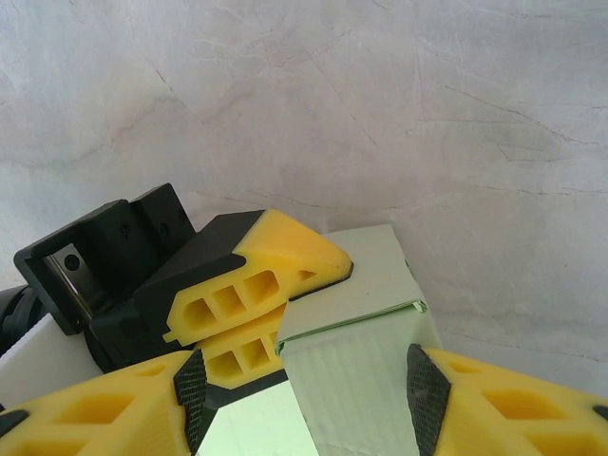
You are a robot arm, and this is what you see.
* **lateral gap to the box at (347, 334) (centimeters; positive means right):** 1.1
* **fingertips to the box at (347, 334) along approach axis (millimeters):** 7
